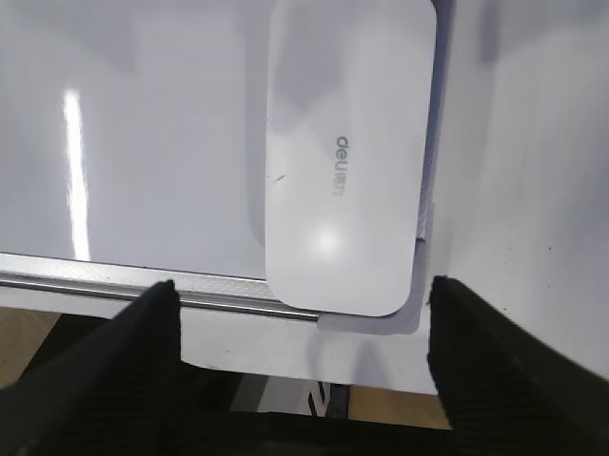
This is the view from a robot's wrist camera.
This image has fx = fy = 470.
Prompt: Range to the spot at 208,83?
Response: 22.7 cm.

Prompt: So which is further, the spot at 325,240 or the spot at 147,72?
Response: The spot at 147,72.

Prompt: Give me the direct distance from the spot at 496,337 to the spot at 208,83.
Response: 18.3 cm.

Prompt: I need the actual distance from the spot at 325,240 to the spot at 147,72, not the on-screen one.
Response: 12.3 cm.

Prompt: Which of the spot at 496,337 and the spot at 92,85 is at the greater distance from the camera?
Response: The spot at 92,85.

